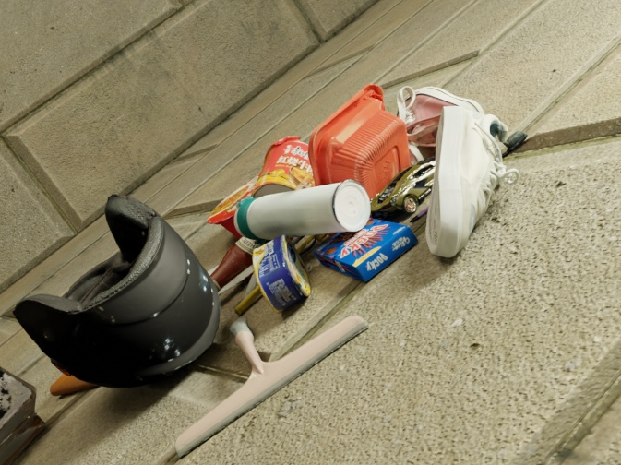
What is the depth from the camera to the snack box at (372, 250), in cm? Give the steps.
Edges: (334, 270), (411, 227)
Actual span across the line of sight ~ 11.2 cm
Apparent span = sqrt((411 - 334)**2 + (270 - 227)**2) = 88 px
Focal length ~ 850 px
Depth = focal length * actual span / apparent span = 850 * 11.2 / 88 = 108.2 cm
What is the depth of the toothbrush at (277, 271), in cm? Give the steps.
Edges: (280, 237), (280, 312)
Actual span across the line of sight ~ 10.8 cm
Apparent span = 312 - 237 = 75 px
Depth = focal length * actual span / apparent span = 850 * 10.8 / 75 = 122.4 cm
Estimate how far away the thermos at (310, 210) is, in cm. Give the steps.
Edges: (234, 219), (370, 204)
Actual span across the line of sight ~ 19.1 cm
Apparent span = sqrt((370 - 234)**2 + (219 - 204)**2) = 137 px
Depth = focal length * actual span / apparent span = 850 * 19.1 / 137 = 118.5 cm
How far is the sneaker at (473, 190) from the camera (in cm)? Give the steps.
Edges: (467, 106), (447, 258)
Actual span across the line of sight ~ 17.6 cm
Apparent span = sqrt((467 - 447)**2 + (258 - 106)**2) = 153 px
Depth = focal length * actual span / apparent span = 850 * 17.6 / 153 = 97.8 cm
